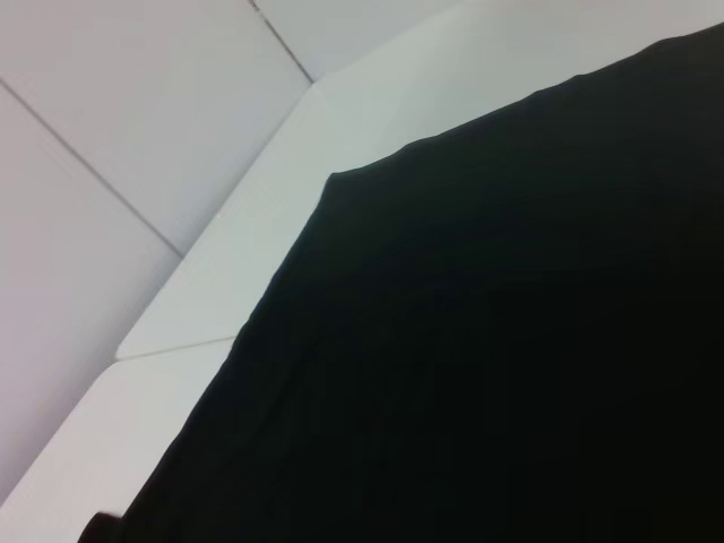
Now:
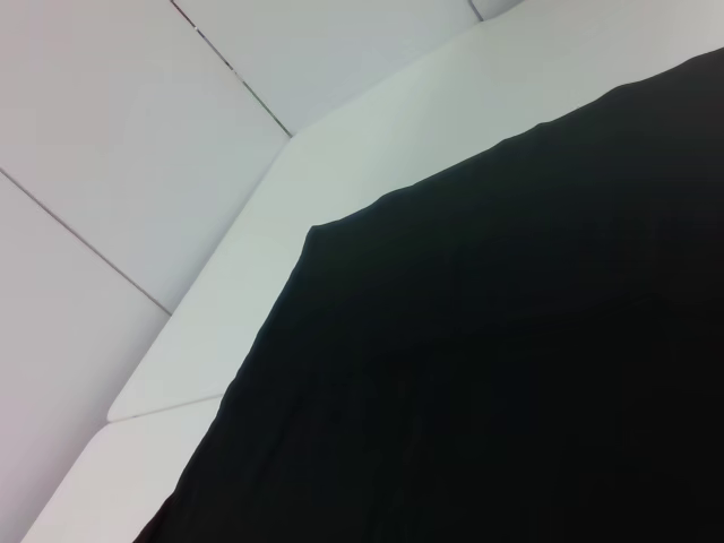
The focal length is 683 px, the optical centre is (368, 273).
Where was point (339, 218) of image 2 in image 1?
[360, 167]
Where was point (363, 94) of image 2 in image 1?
[389, 42]
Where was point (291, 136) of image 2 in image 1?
[313, 82]
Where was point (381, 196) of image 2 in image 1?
[405, 145]
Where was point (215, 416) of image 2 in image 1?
[226, 358]
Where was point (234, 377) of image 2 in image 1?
[247, 320]
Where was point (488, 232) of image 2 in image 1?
[516, 185]
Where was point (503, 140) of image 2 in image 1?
[537, 92]
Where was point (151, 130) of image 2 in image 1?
[170, 67]
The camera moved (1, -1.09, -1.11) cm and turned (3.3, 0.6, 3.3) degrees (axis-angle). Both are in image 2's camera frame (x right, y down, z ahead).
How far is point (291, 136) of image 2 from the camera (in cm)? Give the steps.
Match in image 1: (313, 82)
Lens distortion: small
With the camera's turn undone = (313, 82) rotated by (-3.3, -0.6, -3.3) degrees = (297, 127)
Shift in y = 127 - 136 = -9 px, too small to triangulate
Depth: about 114.2 cm
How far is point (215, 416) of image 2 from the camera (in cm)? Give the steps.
Match in image 1: (226, 358)
Lens distortion: small
With the camera's turn undone = (226, 358) rotated by (-3.3, -0.6, -3.3) degrees = (224, 407)
Shift in x = 224 - 215 = 9 px, too small to triangulate
Depth: about 63.2 cm
